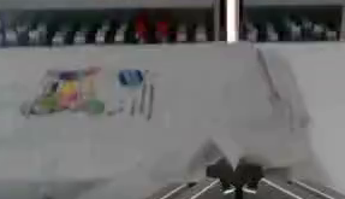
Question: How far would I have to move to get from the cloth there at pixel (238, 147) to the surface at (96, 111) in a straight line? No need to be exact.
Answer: Approximately 0.17 meters.

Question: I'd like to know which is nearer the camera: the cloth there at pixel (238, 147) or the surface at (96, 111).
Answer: The cloth there at pixel (238, 147).

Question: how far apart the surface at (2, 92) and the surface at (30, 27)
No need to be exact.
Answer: Approximately 1.11 meters.

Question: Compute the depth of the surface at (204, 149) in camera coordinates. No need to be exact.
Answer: Approximately 0.38 meters.

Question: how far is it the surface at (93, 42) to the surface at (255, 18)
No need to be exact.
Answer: Approximately 0.64 meters.

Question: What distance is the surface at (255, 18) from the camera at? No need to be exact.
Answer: Approximately 1.58 meters.

